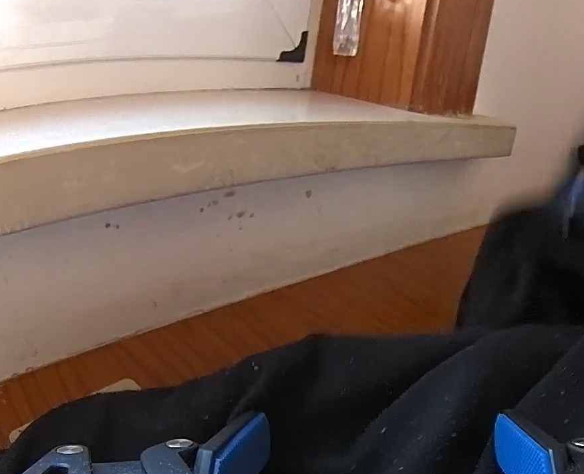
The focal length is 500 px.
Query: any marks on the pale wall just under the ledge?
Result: Yes, there are small dark brown spots scattered on it.
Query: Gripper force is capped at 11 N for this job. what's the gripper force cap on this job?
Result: The gripper force cap is 11 N.
Query: Which is the closer of the two, the point seen at 252,336 or the stone windowsill seen at 185,155?
Result: stone windowsill
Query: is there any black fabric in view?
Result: yes, there is
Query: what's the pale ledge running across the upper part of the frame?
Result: a windowsill
